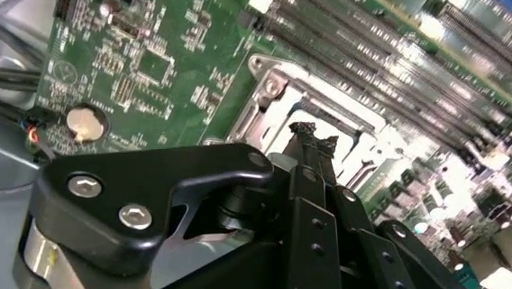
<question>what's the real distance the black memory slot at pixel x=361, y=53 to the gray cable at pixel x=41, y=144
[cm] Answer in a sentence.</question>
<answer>The distance from the black memory slot at pixel x=361, y=53 to the gray cable at pixel x=41, y=144 is 17.5 cm.</answer>
